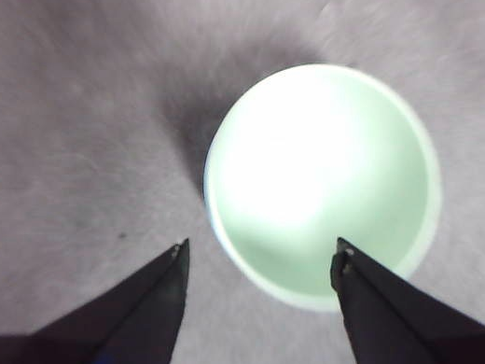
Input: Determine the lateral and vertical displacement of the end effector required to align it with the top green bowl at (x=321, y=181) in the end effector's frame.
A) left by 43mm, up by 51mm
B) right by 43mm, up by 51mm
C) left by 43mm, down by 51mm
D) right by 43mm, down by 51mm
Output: D
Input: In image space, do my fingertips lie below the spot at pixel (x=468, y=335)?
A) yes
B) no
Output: B
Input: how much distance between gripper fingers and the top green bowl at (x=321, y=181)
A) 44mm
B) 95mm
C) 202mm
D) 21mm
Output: C
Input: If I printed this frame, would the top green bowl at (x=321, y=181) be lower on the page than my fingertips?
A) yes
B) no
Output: B
